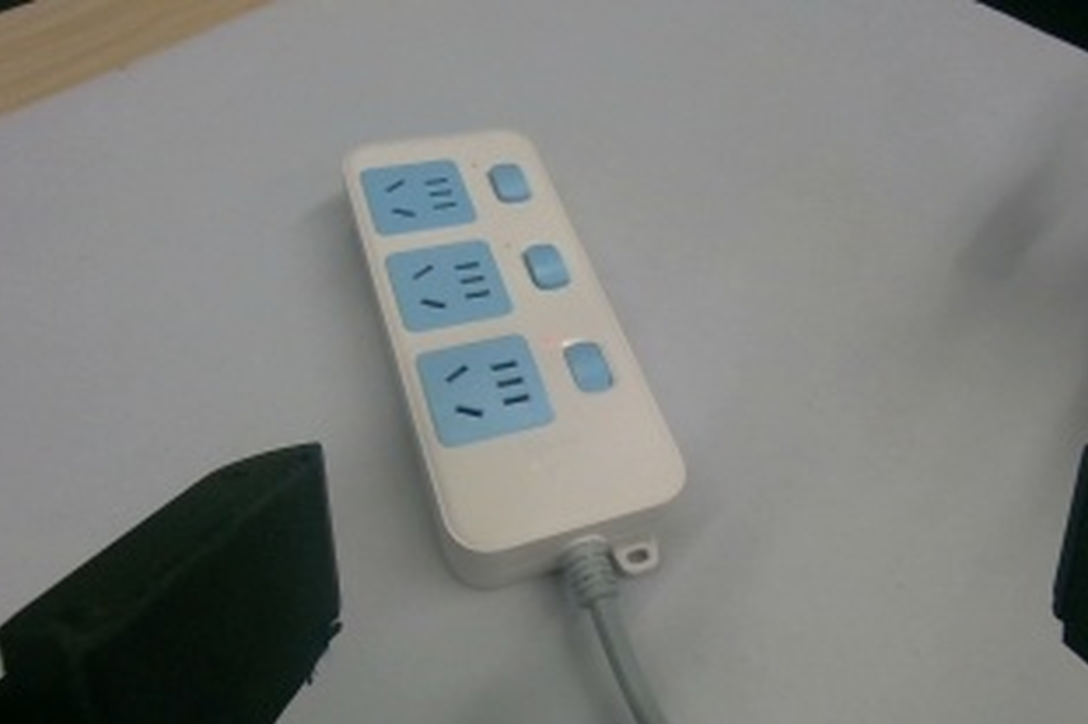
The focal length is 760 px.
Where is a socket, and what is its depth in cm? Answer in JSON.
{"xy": [481, 375], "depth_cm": 22.8}
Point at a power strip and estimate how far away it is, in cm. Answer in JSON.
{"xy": [550, 459], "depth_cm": 21.7}
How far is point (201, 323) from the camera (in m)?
0.256
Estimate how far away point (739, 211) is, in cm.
32.8
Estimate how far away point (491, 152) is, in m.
0.285
